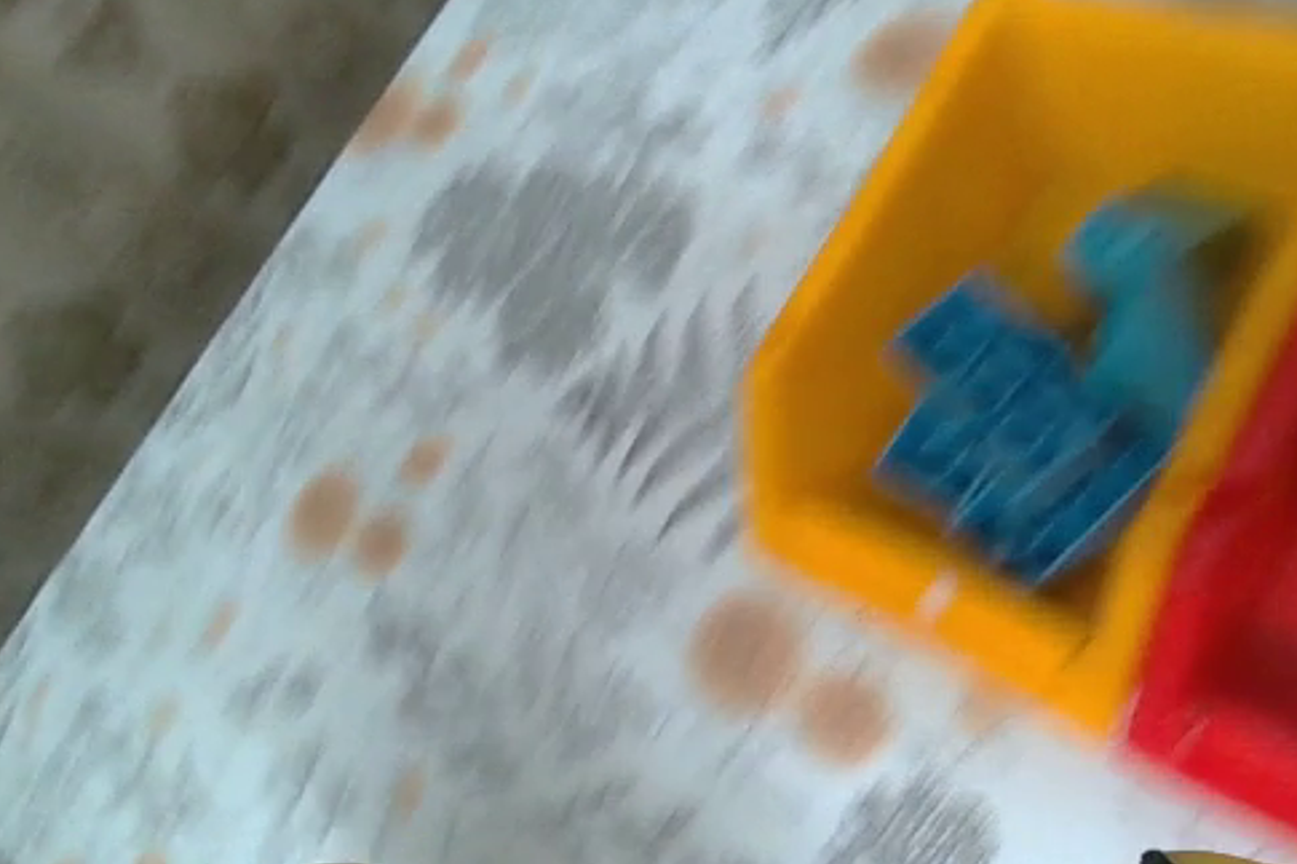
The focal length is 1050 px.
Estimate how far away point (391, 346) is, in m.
0.469
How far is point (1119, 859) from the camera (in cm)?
27.8
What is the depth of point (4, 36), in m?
0.466
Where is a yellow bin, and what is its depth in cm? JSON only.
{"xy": [1068, 97], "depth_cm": 31.3}
